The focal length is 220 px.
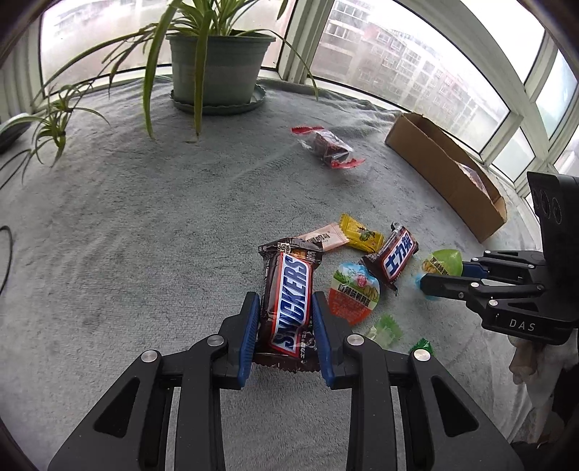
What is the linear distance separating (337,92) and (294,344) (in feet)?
1.638

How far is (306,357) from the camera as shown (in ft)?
0.311

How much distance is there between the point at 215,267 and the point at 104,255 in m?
0.089

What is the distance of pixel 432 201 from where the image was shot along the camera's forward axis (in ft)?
0.887

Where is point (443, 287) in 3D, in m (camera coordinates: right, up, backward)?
(0.122, -0.036, -0.138)

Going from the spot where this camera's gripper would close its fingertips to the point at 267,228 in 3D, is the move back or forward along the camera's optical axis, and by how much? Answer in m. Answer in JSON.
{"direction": "forward", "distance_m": 0.043}

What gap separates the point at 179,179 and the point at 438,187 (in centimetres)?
36.0

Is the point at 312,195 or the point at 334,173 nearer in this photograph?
the point at 312,195

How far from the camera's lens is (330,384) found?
2.59 inches

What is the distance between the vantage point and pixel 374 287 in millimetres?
149

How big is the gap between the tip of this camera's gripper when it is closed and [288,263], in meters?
0.024

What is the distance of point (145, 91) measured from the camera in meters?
0.138

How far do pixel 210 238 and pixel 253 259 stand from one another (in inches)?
1.42

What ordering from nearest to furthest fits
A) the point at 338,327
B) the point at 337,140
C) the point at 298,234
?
the point at 338,327, the point at 298,234, the point at 337,140

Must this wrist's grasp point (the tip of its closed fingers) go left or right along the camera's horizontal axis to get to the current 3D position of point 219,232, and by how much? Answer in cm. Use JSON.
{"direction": "left", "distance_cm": 4.8}

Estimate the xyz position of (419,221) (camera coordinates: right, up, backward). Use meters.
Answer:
(0.161, 0.023, -0.233)

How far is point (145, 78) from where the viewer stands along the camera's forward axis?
0.425 ft

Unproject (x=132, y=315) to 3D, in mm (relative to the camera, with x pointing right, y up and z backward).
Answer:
(-97, -47, -111)

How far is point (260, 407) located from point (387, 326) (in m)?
0.105

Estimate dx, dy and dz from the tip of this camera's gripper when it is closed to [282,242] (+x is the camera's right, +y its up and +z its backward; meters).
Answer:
(-0.001, 0.034, -0.001)

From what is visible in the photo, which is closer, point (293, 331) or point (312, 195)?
point (293, 331)

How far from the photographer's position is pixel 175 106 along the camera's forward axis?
0.804 ft

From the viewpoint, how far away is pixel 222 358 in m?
0.071

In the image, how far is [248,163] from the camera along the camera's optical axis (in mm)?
210

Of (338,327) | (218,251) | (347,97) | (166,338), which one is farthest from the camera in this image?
(347,97)

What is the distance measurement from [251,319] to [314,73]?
513mm

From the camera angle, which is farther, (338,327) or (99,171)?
(99,171)
